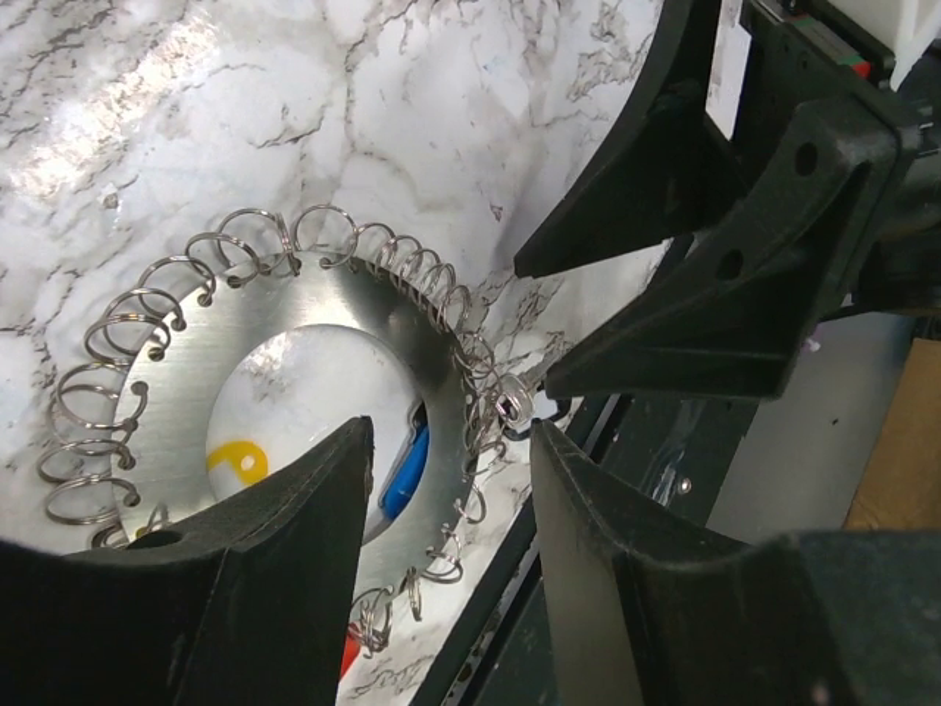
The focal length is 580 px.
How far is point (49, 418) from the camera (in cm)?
16.6
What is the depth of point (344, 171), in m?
0.220
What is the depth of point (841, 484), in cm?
53.8
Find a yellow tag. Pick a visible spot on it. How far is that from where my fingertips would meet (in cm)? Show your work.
Where the fingertips would meet: pixel (449, 432), depth ≈ 14.9 cm
Yellow tag: pixel (246, 459), depth ≈ 20.1 cm
Ahead = object depth - fingertip depth = 20.1 - 14.9 = 5.2 cm
Right of the fingertips ≈ -7.4 cm
Down from the fingertips ≈ 1.6 cm
Total distance = √(ahead² + right² + down²) = √(5.2² + (-7.4)² + 1.6²) = 9.2 cm
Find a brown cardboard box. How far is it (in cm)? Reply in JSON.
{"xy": [900, 489], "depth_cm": 52.2}
